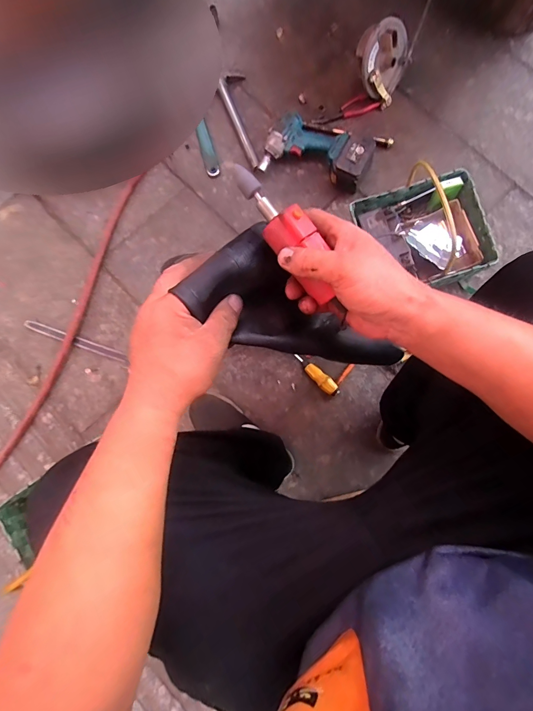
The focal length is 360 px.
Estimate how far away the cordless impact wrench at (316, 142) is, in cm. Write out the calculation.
Edge pixels: (270, 130), (367, 169)
True size across the view ≈ 26.4 cm
Size in pixels = √((367 - 270)² + (169 - 130)²) = 105 px
Depth = focal length · true size / size in pixels = 360 · 26.4 / 105 = 90.5 cm
